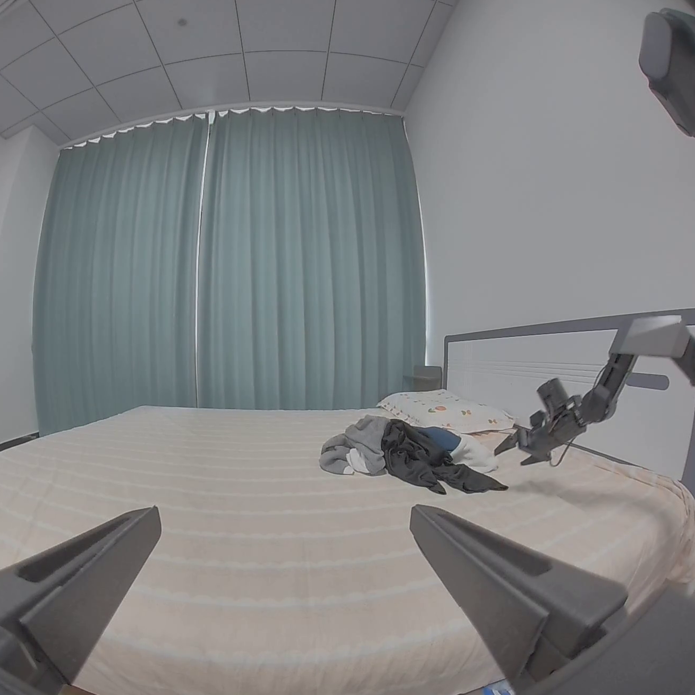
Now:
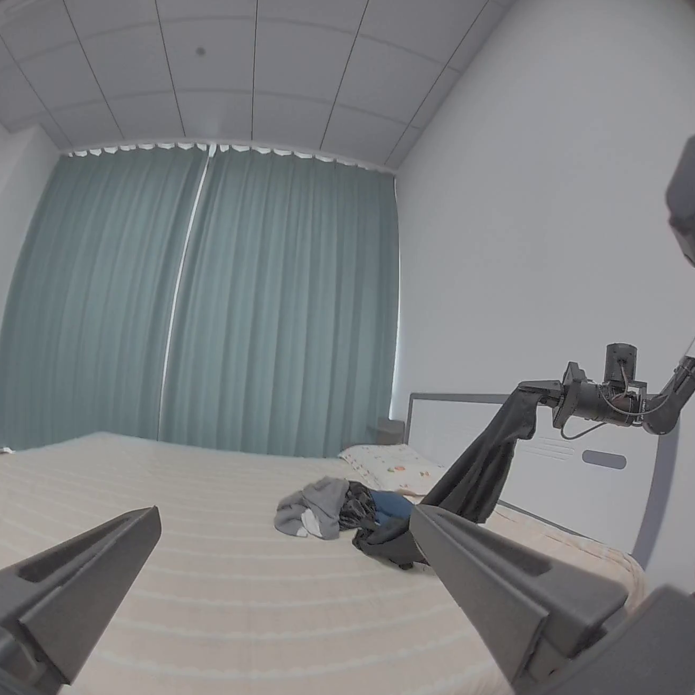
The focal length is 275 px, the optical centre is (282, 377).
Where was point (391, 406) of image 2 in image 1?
[426, 353]
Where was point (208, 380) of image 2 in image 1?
[239, 343]
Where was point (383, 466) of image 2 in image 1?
[423, 408]
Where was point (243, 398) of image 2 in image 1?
[276, 358]
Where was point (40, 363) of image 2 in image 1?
[75, 351]
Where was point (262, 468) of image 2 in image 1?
[302, 421]
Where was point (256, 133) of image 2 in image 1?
[253, 93]
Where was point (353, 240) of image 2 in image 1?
[369, 188]
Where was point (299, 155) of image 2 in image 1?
[301, 108]
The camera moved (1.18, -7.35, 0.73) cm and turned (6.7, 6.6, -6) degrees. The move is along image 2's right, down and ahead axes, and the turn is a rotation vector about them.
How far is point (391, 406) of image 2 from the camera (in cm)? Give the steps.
Same point in image 1: (426, 353)
Lens distortion: too large to triangulate
Depth ≈ 202.7 cm
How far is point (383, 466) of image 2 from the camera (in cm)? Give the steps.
Same point in image 1: (423, 408)
Lens distortion: too large to triangulate
Depth ≈ 116.7 cm
